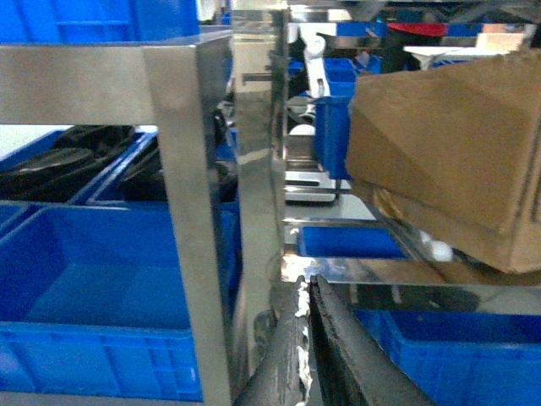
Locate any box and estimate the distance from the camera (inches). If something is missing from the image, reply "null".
(456, 144), 14 inches

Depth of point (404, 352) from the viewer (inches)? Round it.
approximately 23 inches

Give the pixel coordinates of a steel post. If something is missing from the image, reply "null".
(186, 221)

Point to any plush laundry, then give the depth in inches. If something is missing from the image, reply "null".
null

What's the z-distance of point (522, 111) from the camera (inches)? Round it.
approximately 11 inches

